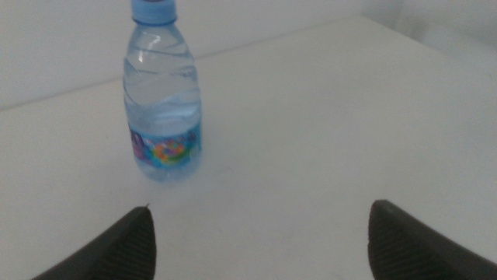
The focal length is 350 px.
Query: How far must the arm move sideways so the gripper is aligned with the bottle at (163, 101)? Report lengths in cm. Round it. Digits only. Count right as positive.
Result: -7
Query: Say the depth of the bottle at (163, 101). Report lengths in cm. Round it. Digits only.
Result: 28
